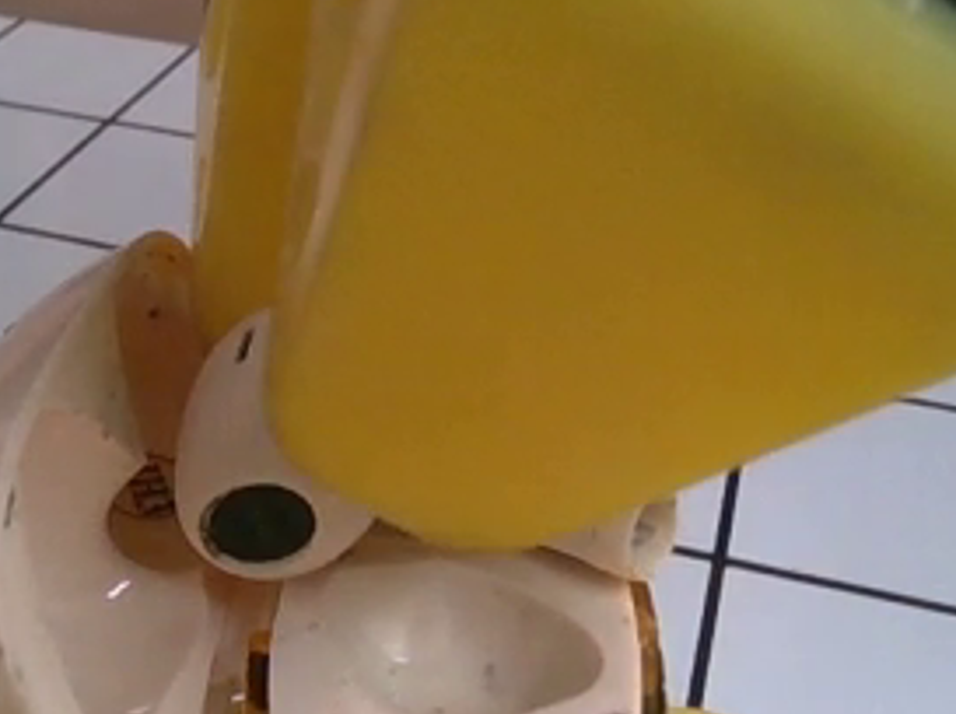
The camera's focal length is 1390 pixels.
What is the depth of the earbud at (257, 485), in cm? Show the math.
Physical span: about 1.3 cm
Edge pixels: (197, 375), (304, 571)
Apparent span = sqrt((304 - 197)^2 + (571 - 375)^2) = 223 px
Depth = focal length * physical span / apparent span = 1390 * 1.3 / 223 = 8.1 cm
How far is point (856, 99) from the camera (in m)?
0.048
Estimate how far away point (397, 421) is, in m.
0.066
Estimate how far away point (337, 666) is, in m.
0.076
